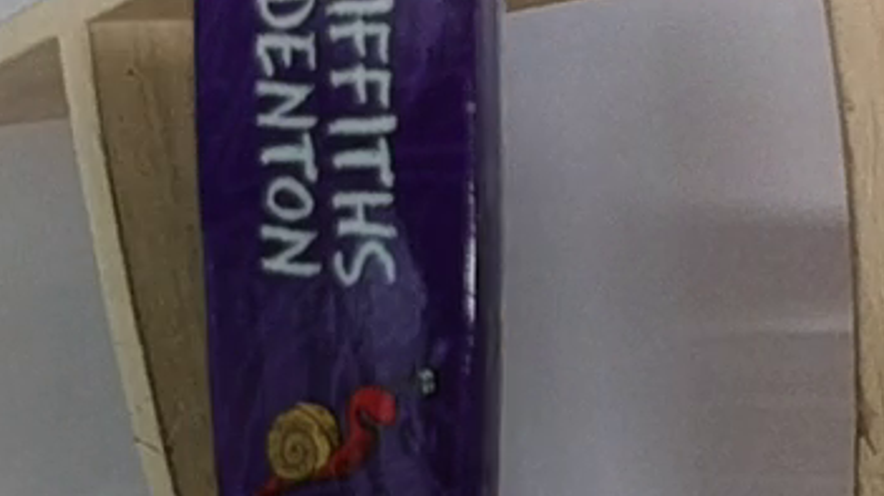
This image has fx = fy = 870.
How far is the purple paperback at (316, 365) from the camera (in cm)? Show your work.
Real span: about 2.2 cm
Edges: (207, 365), (497, 365)
Apparent span = 497 - 207 = 290 px
Distance = focal length * real span / apparent span = 870 * 2.2 / 290 = 6.6 cm
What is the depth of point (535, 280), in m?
0.562
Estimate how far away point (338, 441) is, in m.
0.064
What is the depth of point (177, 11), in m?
0.251
